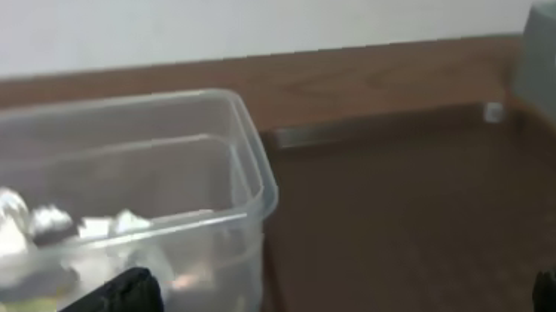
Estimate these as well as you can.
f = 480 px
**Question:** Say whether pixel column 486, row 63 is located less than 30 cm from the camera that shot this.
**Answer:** no

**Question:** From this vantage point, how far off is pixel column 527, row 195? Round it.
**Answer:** approximately 38 cm

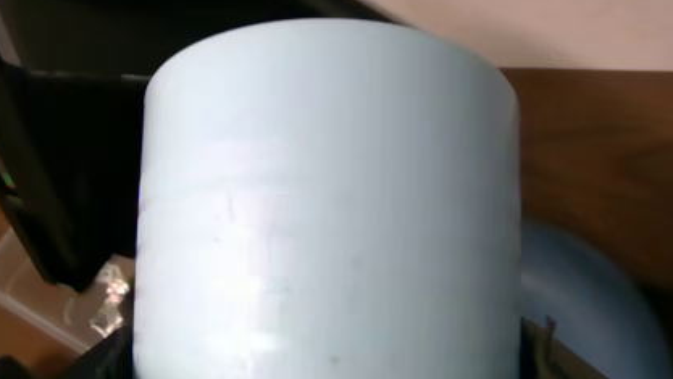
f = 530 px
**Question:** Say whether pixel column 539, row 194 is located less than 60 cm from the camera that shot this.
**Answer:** yes

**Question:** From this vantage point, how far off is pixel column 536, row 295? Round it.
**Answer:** approximately 36 cm

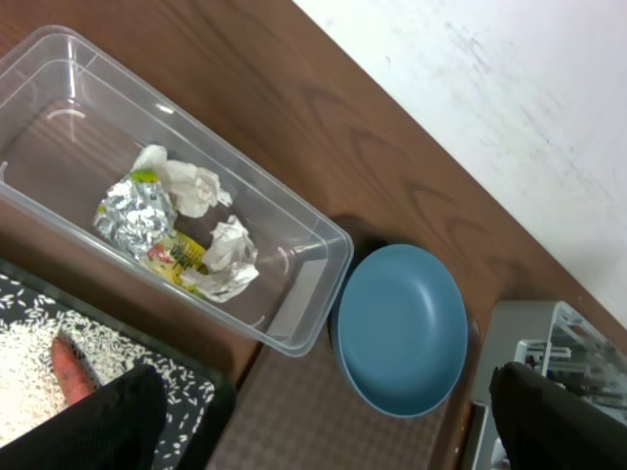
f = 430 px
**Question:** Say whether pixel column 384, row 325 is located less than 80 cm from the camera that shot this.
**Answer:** yes

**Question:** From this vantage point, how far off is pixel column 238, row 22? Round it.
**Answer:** approximately 52 cm

